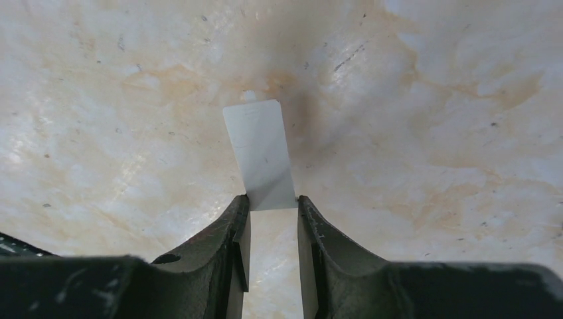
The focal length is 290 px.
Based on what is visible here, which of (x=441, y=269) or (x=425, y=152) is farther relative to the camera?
(x=425, y=152)

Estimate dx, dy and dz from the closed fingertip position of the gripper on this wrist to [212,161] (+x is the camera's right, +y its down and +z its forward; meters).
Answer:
(-0.035, -0.021, 0.012)

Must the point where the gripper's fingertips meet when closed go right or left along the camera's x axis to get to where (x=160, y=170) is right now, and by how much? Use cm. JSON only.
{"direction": "left", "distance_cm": 6.6}

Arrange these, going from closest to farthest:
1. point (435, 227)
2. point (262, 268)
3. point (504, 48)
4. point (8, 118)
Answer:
point (504, 48) → point (8, 118) → point (435, 227) → point (262, 268)

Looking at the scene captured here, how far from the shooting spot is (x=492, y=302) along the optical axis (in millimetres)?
31

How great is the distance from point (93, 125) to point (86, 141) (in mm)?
12

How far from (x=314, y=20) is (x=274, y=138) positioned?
0.052 m

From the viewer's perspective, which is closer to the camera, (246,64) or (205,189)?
(246,64)

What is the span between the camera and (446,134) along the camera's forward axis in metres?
0.147

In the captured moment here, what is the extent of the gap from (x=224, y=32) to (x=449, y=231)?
0.179m

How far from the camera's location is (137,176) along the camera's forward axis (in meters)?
0.168

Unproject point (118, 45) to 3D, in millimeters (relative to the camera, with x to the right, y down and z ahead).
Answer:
(-73, -52, 127)

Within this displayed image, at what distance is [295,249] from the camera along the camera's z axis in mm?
200

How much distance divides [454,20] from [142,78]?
5.52 inches

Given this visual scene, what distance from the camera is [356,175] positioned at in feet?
0.535

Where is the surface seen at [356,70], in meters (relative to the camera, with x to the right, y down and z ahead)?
(0.034, -0.042, 0.130)

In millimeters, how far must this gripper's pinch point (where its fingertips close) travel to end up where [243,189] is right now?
29

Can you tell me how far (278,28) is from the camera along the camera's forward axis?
0.122m

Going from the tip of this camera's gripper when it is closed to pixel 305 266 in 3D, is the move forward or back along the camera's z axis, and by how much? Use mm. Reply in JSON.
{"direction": "back", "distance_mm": 51}

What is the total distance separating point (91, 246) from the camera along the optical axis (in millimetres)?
205

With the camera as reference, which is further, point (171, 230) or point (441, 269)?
point (171, 230)

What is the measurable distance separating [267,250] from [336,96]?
0.119m

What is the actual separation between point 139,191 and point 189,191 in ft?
0.102

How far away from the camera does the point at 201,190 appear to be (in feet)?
0.566

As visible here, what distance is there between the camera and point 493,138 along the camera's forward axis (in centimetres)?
14.8

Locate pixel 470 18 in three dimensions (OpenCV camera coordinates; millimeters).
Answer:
(78, -59, 117)

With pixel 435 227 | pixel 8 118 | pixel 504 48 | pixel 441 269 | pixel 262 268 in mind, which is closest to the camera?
pixel 441 269
